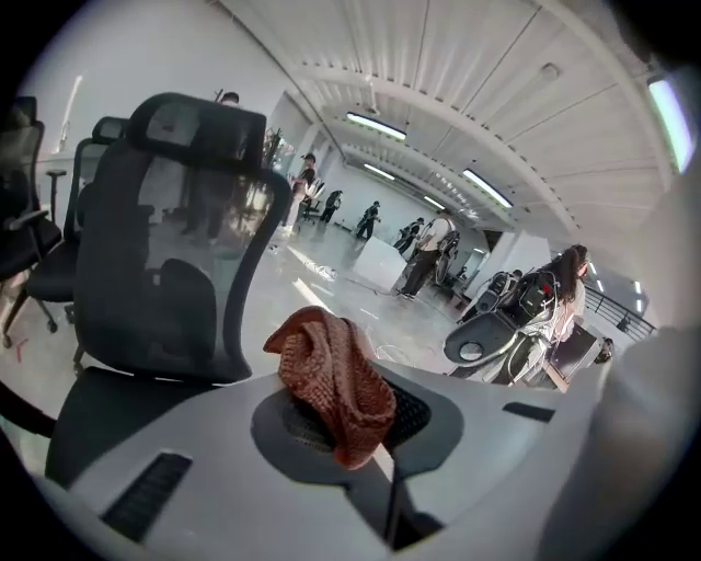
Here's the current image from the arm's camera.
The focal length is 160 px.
Find the difference in distance from the camera, the surface at (474,222) versus the surface at (421,339). (in m) Leave out the unit.
2.41

depth from camera for the surface at (475,256)
(in m) Leave out the unit.
4.34

In this picture, how far from the camera is the surface at (458,152) in m? Leave out the unit.
2.38

